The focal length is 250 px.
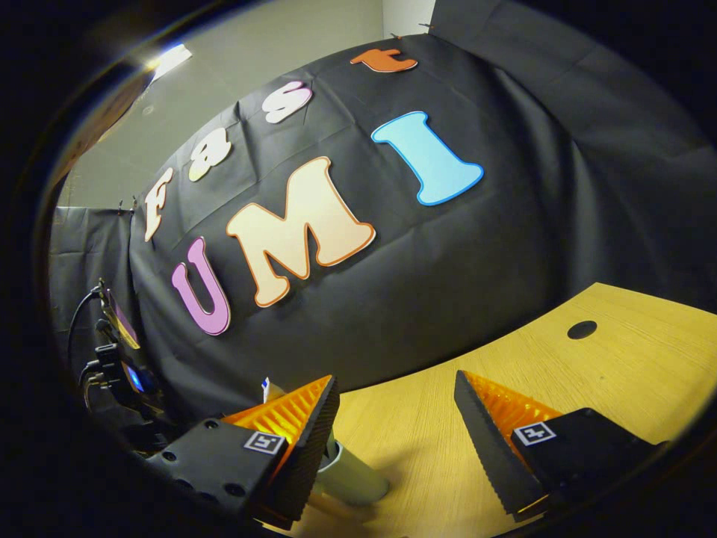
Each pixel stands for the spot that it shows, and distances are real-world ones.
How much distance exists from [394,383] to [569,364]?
1.201 ft

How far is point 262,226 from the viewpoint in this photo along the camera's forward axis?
61.3 cm

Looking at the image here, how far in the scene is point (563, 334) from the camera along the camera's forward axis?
269 mm

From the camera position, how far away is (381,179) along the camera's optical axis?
524 millimetres

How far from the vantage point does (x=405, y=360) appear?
50.8cm

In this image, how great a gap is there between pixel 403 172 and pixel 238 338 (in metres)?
0.69

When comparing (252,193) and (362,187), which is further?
(252,193)

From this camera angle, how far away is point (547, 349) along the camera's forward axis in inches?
10.58

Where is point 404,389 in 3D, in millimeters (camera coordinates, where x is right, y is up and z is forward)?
(85, -276, 426)

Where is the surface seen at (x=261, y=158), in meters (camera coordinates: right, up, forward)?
(-0.310, 0.383, 0.629)

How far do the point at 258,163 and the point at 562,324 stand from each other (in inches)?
34.76

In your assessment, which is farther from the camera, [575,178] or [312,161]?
[312,161]

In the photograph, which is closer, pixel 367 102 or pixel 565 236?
pixel 565 236

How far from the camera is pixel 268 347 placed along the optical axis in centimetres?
61.6

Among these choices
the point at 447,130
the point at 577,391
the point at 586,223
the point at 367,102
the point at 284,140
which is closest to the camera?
the point at 577,391

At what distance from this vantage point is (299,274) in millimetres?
579

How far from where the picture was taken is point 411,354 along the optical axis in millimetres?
503

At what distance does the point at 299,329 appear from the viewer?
0.58m

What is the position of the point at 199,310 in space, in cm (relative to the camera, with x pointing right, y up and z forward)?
(-55.1, -15.0, 68.0)

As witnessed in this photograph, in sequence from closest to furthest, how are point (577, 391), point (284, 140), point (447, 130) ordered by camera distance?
1. point (577, 391)
2. point (447, 130)
3. point (284, 140)

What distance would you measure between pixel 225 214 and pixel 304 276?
367mm

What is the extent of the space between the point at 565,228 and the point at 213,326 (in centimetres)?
101.7

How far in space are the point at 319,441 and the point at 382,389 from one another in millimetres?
449
